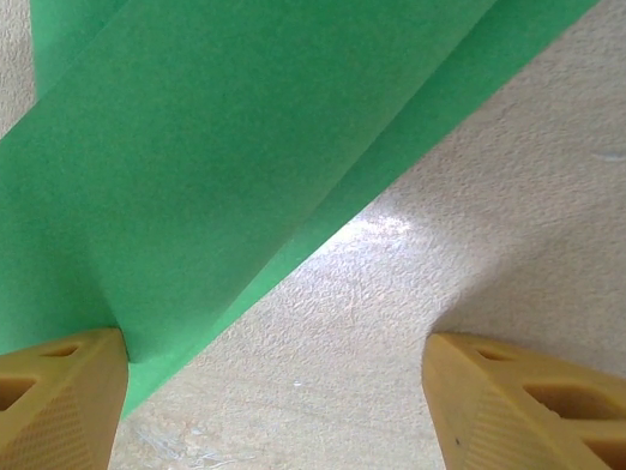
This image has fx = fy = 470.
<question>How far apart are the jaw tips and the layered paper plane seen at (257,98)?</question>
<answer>Approximately 5.2 centimeters</answer>
